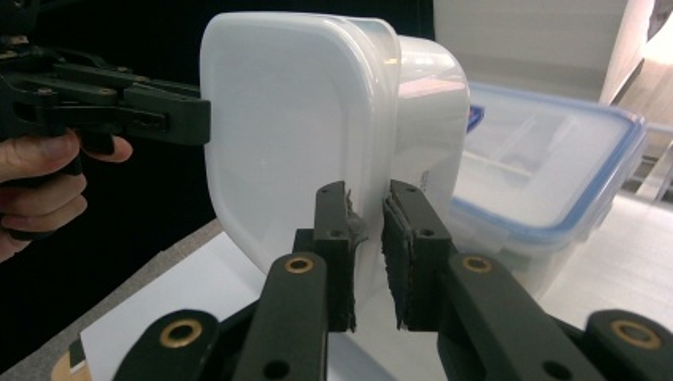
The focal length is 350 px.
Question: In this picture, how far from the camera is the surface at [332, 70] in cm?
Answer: 10.2 cm

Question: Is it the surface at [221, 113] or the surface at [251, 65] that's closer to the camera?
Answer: the surface at [251, 65]

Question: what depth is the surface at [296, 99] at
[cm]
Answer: 12.9 cm

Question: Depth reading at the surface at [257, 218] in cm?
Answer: 17.9 cm

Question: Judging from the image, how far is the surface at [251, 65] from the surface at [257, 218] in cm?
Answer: 7.5 cm

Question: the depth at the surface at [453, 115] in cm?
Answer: 14.1 cm

